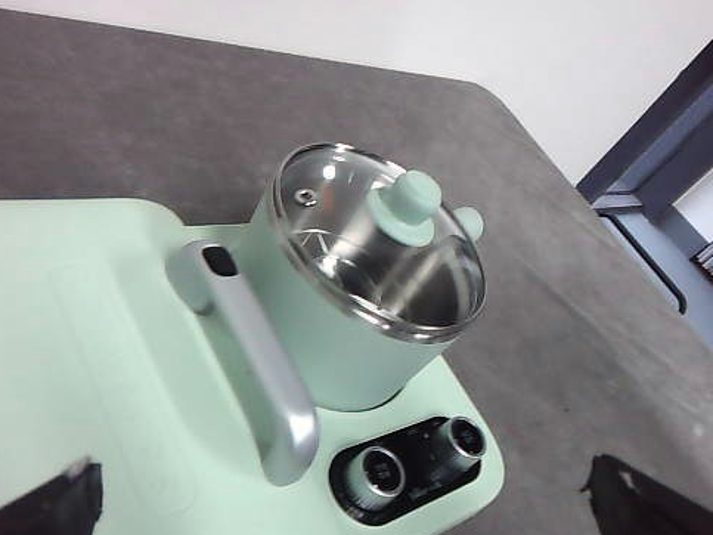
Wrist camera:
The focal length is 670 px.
(1) Forward gap along the approach axis between gripper tips and the lid at (366, 228), in cm? Just the number.
Solution: 31.1
(2) Compared with the jaws, is the lid at (366, 228) on the left or the right?
Solution: right
